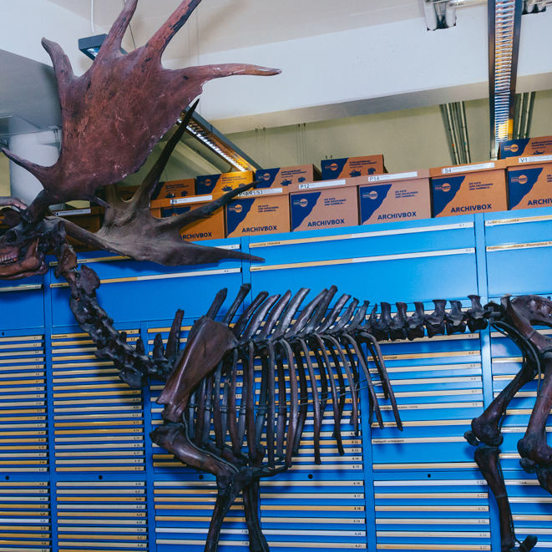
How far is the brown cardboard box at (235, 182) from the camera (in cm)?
507.4
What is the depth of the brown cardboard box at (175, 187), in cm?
516.0
